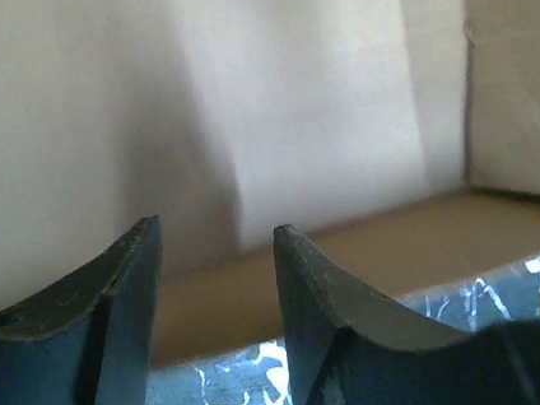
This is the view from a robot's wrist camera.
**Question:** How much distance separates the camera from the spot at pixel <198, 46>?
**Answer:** ~6.9 in.

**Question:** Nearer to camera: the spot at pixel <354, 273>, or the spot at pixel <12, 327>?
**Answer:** The spot at pixel <12, 327>.

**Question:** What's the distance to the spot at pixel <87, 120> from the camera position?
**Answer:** ~6.7 in.

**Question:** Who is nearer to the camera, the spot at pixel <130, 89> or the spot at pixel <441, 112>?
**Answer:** The spot at pixel <130, 89>.

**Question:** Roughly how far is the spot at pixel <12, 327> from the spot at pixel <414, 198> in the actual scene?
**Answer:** ~6.6 in.

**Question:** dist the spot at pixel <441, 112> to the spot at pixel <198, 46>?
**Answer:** ~4.0 in.

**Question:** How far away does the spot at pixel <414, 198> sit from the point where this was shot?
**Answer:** ~8.1 in.

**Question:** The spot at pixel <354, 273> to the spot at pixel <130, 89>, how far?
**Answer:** ~3.9 in.

